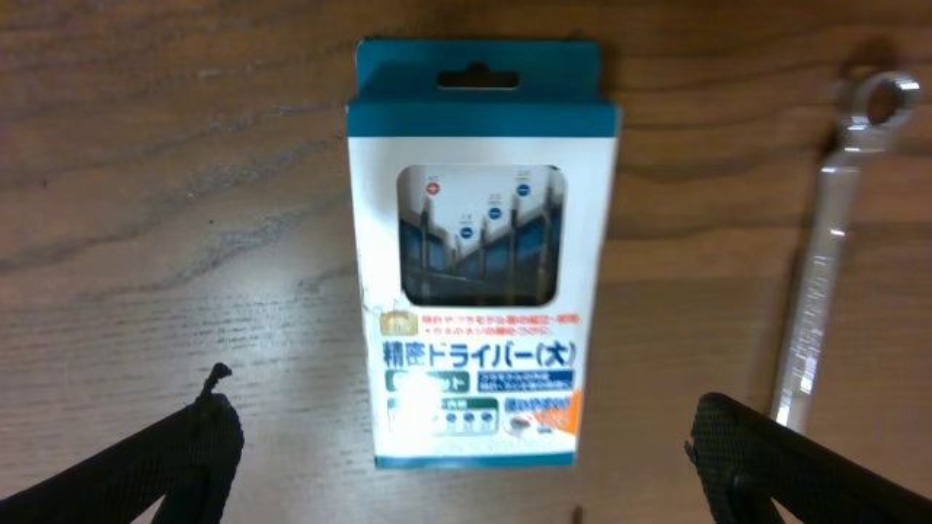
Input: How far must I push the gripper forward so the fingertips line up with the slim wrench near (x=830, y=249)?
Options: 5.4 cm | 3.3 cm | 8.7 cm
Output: 8.7 cm
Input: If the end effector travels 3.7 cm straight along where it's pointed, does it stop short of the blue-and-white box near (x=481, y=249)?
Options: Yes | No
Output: Yes
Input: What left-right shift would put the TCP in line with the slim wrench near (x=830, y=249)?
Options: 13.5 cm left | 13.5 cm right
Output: 13.5 cm right
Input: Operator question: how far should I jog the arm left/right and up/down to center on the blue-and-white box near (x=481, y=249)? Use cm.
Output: 0.6 cm right, 1.3 cm up
